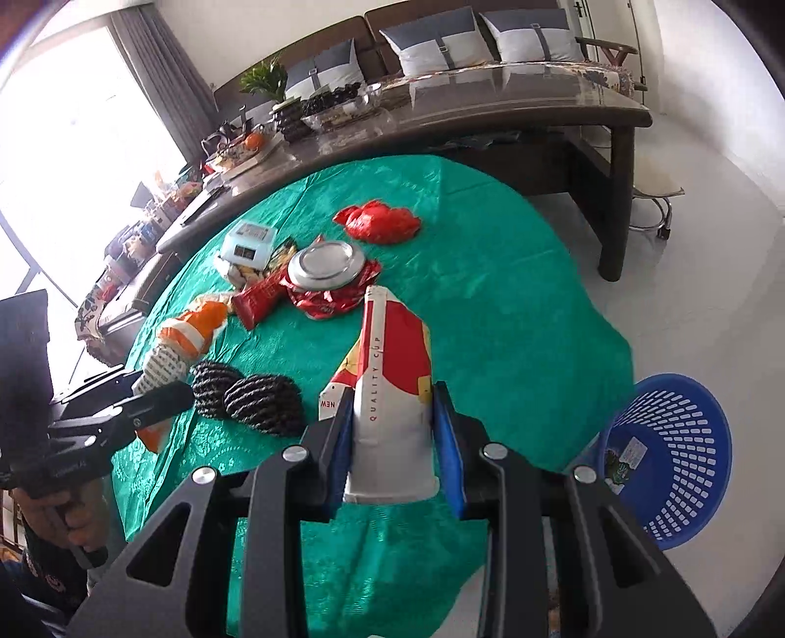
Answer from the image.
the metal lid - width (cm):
6.7
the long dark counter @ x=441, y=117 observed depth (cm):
45.6
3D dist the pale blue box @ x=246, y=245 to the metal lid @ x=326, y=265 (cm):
14.6
